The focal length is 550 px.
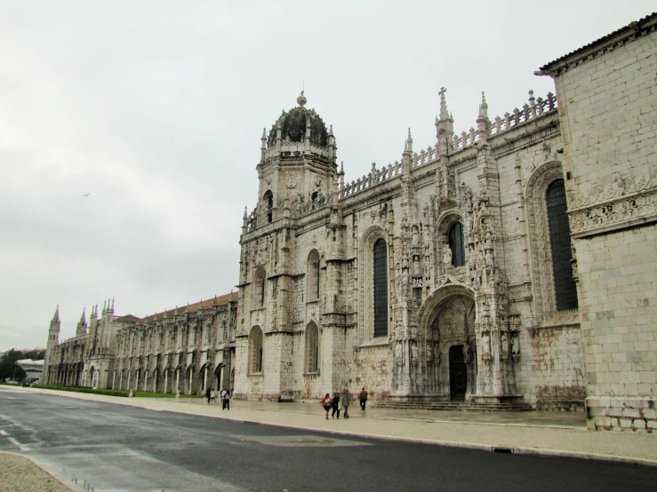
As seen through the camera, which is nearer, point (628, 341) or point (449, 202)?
point (628, 341)

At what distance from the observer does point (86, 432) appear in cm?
1658

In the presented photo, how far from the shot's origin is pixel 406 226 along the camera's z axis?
30.9 metres

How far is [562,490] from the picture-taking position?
8086mm

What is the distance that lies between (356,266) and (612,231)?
64.7 ft

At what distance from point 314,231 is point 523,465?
29354mm

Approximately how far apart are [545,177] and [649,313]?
37.9 feet

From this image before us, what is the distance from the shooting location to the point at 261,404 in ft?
117

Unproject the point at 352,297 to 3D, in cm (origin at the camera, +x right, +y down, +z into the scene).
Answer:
(150, 320, 3459)

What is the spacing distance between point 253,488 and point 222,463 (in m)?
2.65

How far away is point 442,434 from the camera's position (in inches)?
611

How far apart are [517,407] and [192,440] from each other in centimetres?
1498

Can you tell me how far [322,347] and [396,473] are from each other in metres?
25.9

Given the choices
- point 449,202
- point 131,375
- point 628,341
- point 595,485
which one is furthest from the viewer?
point 131,375

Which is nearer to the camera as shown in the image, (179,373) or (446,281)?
(446,281)

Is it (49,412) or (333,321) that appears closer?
(49,412)

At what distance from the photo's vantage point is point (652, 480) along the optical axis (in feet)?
29.2

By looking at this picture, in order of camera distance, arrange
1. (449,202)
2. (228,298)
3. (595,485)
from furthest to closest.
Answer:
1. (228,298)
2. (449,202)
3. (595,485)

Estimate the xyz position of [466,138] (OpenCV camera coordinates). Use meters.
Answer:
(7.39, -5.79, 29.61)

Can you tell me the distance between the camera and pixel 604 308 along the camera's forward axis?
16.2 metres

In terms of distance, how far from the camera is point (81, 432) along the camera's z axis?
641 inches

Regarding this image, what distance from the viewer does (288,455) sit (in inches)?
460

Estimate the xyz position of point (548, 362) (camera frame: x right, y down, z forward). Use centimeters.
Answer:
(938, 500, 2361)
